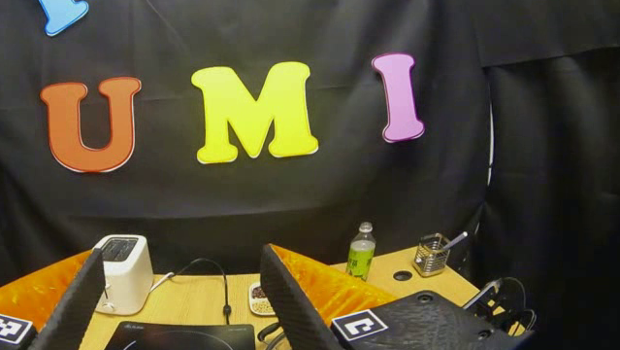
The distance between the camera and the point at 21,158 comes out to 59.9 cm.
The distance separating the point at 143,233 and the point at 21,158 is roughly 44.6 cm.
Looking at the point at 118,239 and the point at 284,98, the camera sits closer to the point at 118,239.
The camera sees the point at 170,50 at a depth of 70.4 cm.
